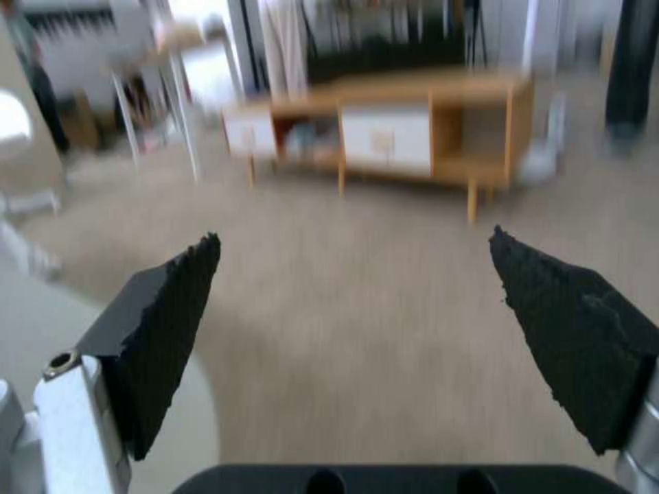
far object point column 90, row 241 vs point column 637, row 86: Point column 90, row 241
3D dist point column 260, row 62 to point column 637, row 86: 3.42 metres
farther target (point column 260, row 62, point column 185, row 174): Point column 260, row 62
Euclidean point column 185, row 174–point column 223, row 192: 0.75 metres
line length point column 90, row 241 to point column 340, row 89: 1.65 metres
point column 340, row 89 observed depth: 1.78 metres
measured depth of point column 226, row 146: 3.28 metres
